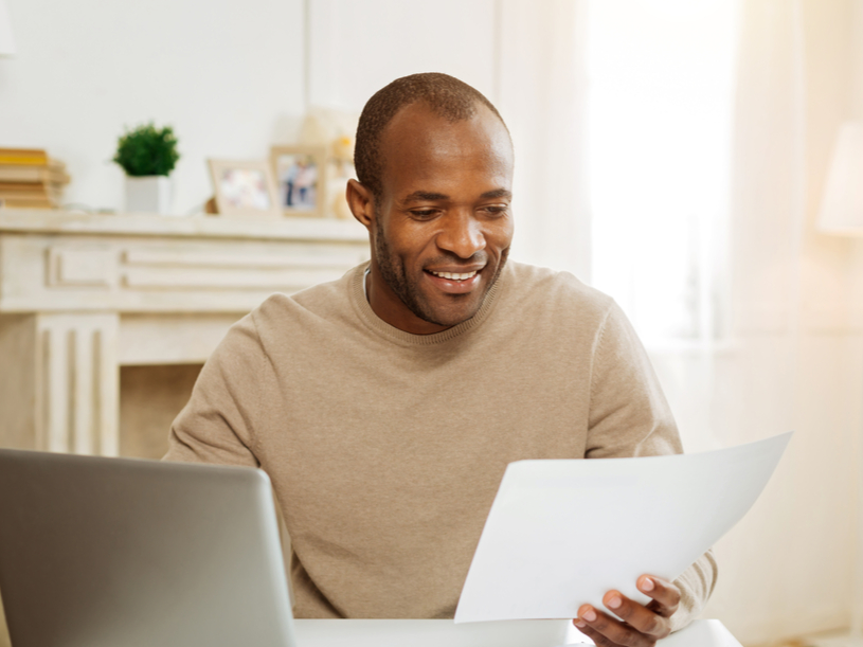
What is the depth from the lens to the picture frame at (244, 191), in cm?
290.6
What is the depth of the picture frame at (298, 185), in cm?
303.3
